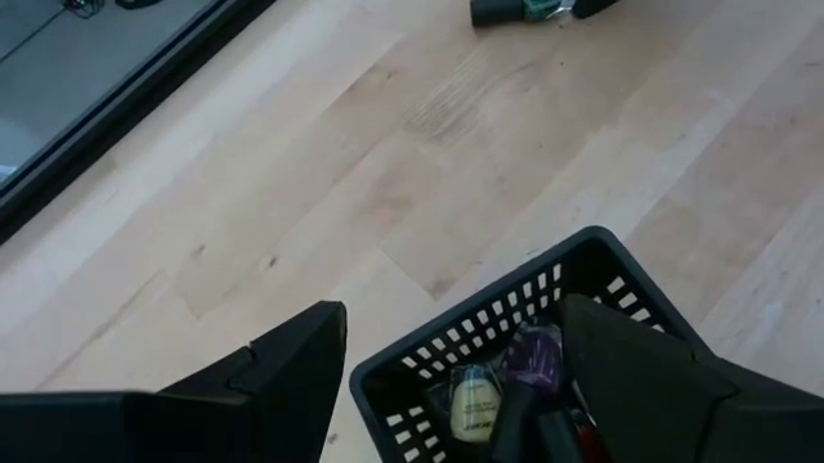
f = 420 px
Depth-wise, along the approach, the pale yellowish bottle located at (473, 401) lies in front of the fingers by 4.6 centimetres.
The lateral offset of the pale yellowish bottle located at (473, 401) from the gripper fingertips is 1.4 centimetres right.
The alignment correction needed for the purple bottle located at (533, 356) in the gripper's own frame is 3.9 centimetres right and 5.0 centimetres down.
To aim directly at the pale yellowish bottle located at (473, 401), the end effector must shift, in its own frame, down.
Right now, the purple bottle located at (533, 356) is 7.9 centimetres from the gripper tips.
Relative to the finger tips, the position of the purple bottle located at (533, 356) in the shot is lower.
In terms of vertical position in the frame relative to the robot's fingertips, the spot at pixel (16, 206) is further up.
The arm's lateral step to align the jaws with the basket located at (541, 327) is 4.4 centimetres right.
